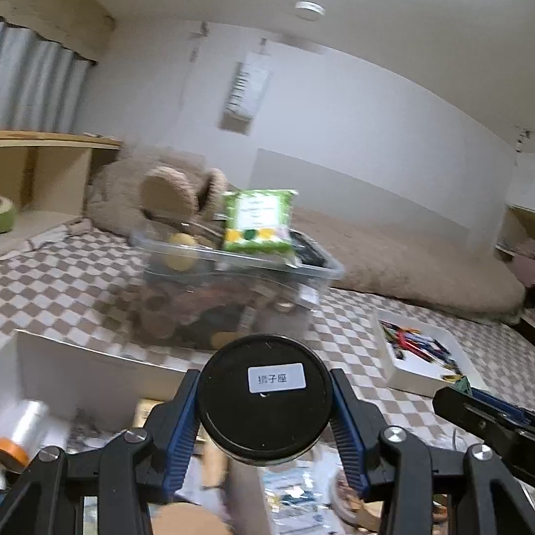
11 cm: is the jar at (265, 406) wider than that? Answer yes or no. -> no
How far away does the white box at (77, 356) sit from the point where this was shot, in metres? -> approx. 0.269 m
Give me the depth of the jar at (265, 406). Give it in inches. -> approx. 3.9 in
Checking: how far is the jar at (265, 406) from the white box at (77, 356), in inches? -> approx. 10.2 in
